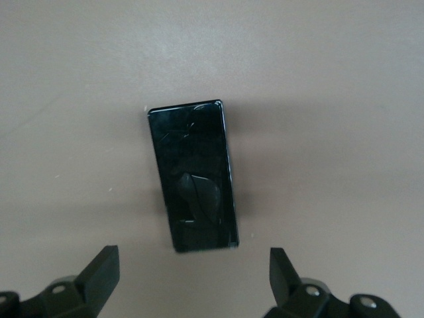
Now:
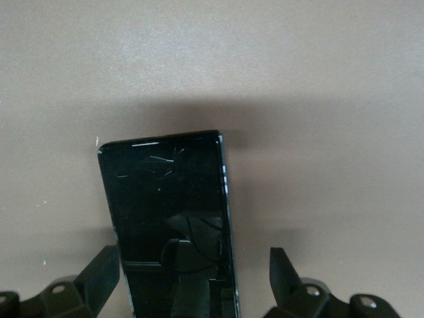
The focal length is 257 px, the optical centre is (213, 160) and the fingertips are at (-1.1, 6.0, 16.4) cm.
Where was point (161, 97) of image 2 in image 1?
[185, 80]
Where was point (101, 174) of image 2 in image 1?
[150, 134]
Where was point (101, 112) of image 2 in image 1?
[148, 90]
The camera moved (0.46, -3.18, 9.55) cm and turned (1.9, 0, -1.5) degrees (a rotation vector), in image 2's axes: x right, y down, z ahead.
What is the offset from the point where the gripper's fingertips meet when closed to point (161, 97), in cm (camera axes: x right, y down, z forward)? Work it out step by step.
Match in image 1: (185, 80)
Lens distortion: small
Corrected for the turn = (185, 80) rotated by (-1.9, 0, 1.5) degrees = (187, 89)
Parallax in x = 187 − 161 = 26 px
Pixels from centre = 187 − 213 = -26 px
Depth = (focal length × move right − pixels from centre × move ahead) / parallax = (257 × 0.46 − (-26) × 9.55) / 26 = (118.22 − (-248.3)) / 26 = 366.52 / 26 = 14.1 cm
Right of the camera = (x − centre x) × depth / focal length = (161 − 213) × 14.1 / 257 = -2.9 cm
Down from the camera = (y − centre y) × depth / focal length = (97 − 160) × 14.1 / 257 = -3.5 cm
From the fingertips = (right, down, depth) − fingertips = (-2.9, -3.5, 14.1) − (-1.1, 6.0, 16.4) = (-1.8, -9.5, -2.3) cm
If I closed now, would that point be between the fingertips? no
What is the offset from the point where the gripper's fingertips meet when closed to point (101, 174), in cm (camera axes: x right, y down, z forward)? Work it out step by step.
Match in image 1: (150, 134)
Lens distortion: small
Corrected for the turn = (150, 134) rotated by (-1.9, 0, 1.5) degrees = (151, 141)
Parallax in x = 151 − 101 = 50 px
Pixels from centre = 151 − 213 = -62 px
Depth = (focal length × move right − pixels from centre × move ahead) / parallax = (257 × 0.46 − (-62) × 9.55) / 50 = (118.22 − (-592.1)) / 50 = 710.32 / 50 = 14.2 cm
Right of the camera = (x − centre x) × depth / focal length = (101 − 213) × 14.2 / 257 = -6.2 cm
Down from the camera = (y − centre y) × depth / focal length = (174 − 160) × 14.2 / 257 = 0.8 cm
From the fingertips = (right, down, depth) − fingertips = (-6.2, 0.8, 14.2) − (-1.1, 6.0, 16.4) = (-5.1, -5.2, -2.2) cm
If I closed now, would that point be between the fingertips? no
